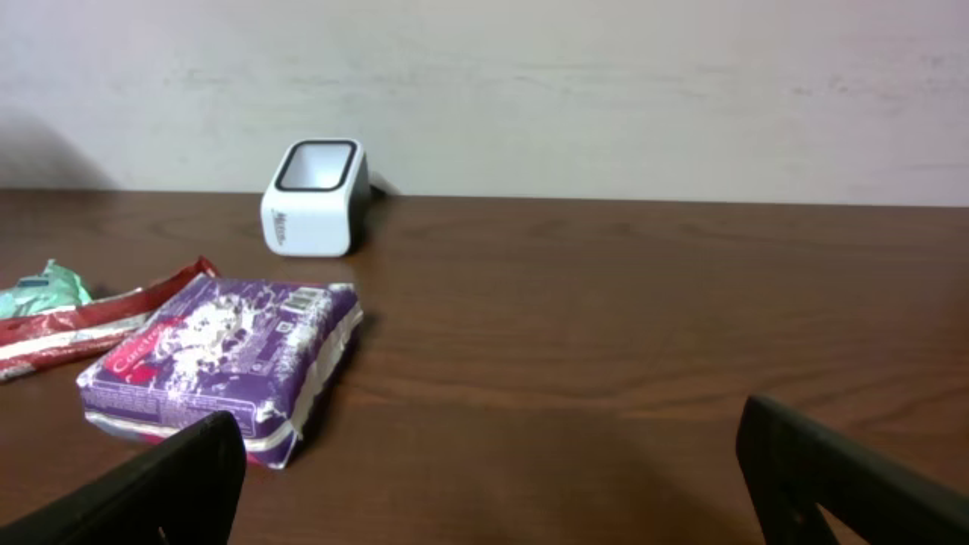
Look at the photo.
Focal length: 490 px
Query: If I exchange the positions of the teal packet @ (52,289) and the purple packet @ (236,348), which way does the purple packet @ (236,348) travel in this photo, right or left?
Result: left
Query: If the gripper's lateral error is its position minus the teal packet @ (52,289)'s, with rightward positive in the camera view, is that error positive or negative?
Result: positive
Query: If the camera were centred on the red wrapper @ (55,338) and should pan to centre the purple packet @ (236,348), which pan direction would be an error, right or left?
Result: left
